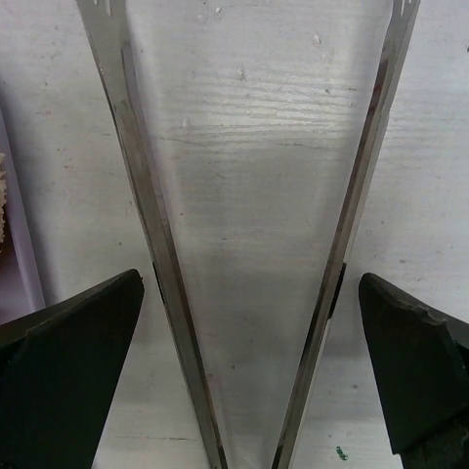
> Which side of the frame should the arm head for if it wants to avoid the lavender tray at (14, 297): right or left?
right
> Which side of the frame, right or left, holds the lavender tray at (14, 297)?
left
